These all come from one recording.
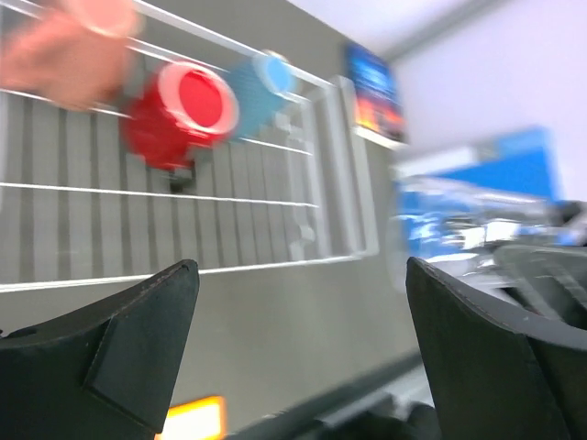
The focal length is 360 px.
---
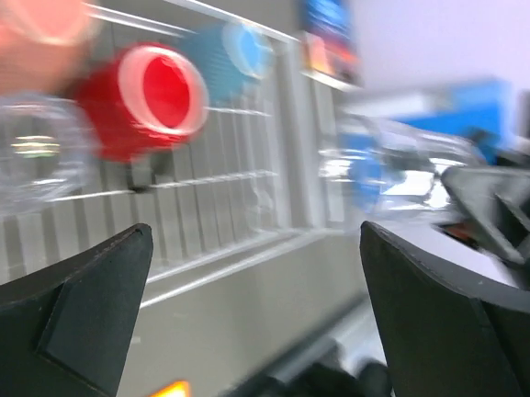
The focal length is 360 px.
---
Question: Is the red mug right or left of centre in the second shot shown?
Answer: left

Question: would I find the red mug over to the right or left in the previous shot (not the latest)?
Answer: left

